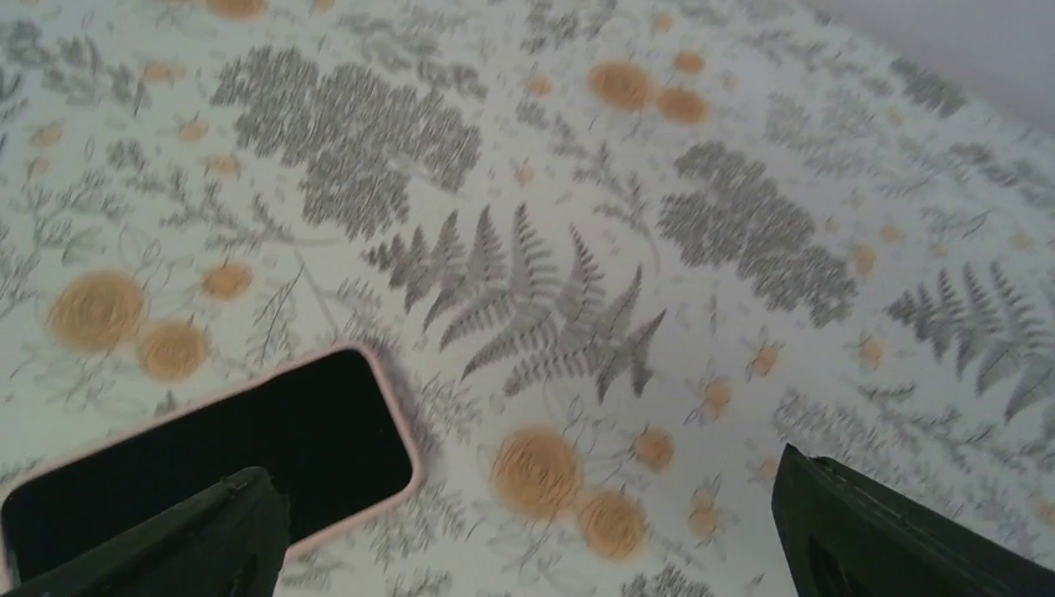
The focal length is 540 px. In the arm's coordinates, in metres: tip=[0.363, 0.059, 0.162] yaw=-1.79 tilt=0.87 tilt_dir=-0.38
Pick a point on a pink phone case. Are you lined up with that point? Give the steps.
Pink phone case: at (331, 531)
Where the gripper would land if lowered straight down: (483, 520)
Offset right in the image ≈ -0.062 m
Offset up in the image ≈ -0.005 m
Image right, in the arm's axes = (cos(yaw), sin(yaw)) = (cos(-1.79), sin(-1.79)) = (-0.217, -0.976)
Image up, in the arm's axes = (-sin(yaw), cos(yaw)) = (0.976, -0.217)
Move = offset right * image right + offset up * image up = -0.062 * (-0.217, -0.976) + (-0.005) * (0.976, -0.217) = (0.009, 0.062) m
Goal = tip + move = (0.363, 0.059) + (0.009, 0.062) = (0.372, 0.121) m
Length of the move = sqrt(0.009^2 + 0.062^2) = 0.063 m
Lined up (within 0.02 m)? 0.063 >= 0.02, so no
